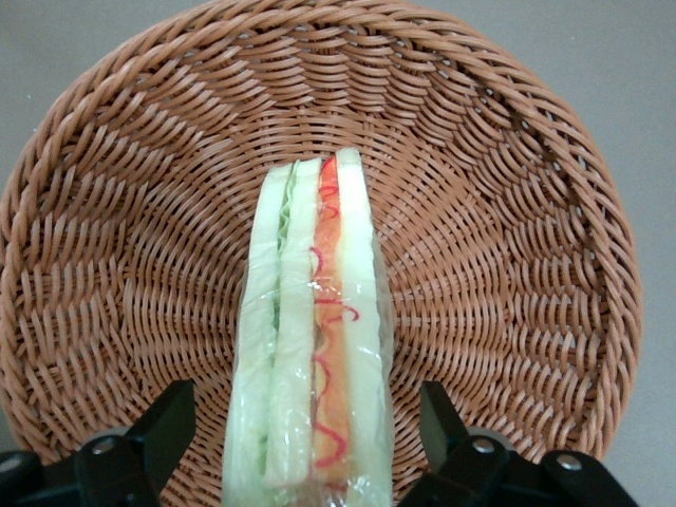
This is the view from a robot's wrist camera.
gripper-closest of the sandwich at x=312, y=338 and the basket at x=507, y=211: the sandwich
